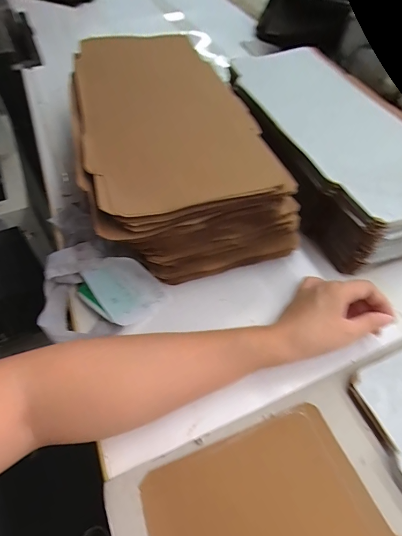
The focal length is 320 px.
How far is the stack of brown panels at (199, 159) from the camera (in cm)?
43.6
